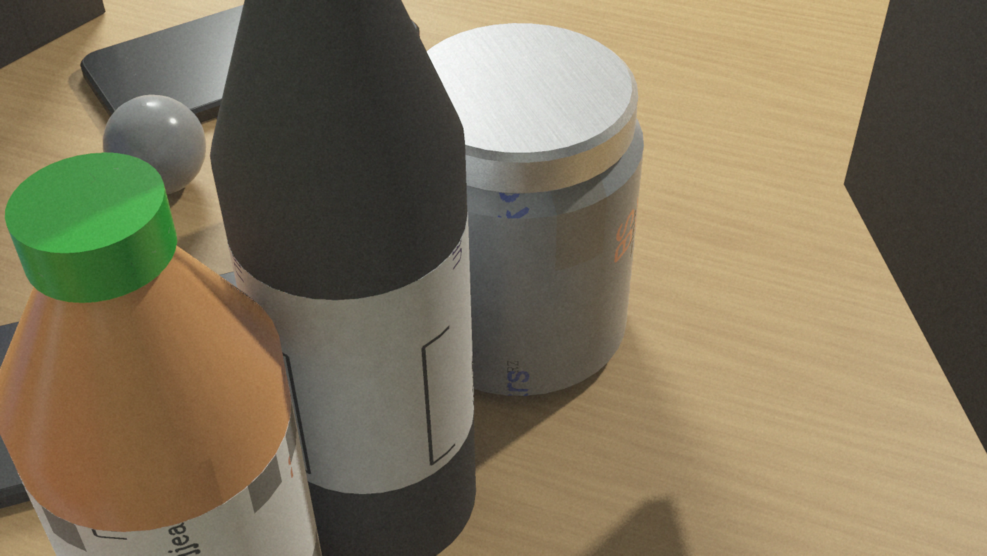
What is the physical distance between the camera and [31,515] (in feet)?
1.22

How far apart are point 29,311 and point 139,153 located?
0.22 m

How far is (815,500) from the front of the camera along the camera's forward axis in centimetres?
37.3

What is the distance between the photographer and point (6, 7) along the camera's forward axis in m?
0.54

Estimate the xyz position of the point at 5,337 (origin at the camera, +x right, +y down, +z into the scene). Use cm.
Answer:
(-17.0, 2.1, 41.6)

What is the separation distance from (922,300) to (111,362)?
20.4 centimetres

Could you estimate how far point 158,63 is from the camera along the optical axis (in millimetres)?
538

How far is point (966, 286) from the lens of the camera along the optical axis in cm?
28.8

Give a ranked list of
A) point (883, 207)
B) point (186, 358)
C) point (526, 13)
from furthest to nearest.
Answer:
1. point (526, 13)
2. point (883, 207)
3. point (186, 358)

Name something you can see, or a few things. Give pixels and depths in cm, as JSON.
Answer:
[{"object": "jar", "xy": [545, 200], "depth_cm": 34.4}]

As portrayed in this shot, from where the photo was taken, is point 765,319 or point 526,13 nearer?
point 765,319

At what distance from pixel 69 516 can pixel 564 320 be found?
6.73 inches

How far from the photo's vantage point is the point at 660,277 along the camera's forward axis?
44.6 cm

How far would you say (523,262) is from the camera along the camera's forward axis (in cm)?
35.5

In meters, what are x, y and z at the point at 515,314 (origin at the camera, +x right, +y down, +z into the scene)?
(0.007, 0.011, 0.371)

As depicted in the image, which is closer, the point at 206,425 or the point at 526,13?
the point at 206,425

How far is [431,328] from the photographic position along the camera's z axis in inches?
11.61

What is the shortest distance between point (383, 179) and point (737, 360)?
19.8cm
